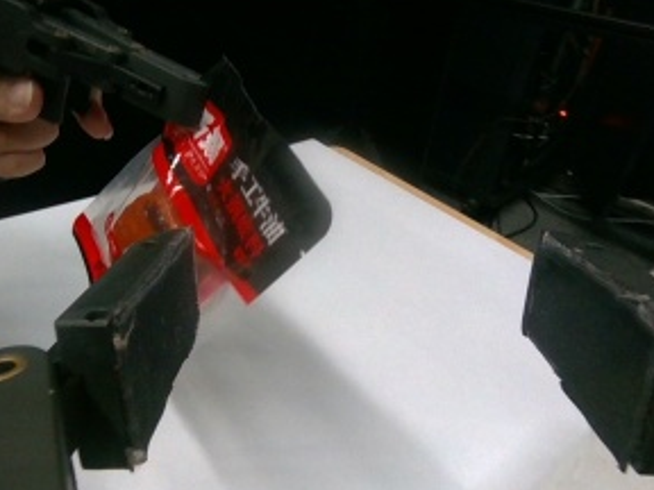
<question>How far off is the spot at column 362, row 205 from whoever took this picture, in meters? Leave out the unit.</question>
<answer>0.621</answer>
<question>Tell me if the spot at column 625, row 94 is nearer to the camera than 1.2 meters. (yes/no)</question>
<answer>no</answer>
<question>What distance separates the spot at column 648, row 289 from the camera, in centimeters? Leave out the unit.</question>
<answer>7.5</answer>
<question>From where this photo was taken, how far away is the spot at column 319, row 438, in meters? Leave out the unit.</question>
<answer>0.350</answer>
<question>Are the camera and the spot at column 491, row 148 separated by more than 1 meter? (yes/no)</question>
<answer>yes</answer>
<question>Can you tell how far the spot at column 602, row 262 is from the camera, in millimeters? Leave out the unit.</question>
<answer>84</answer>
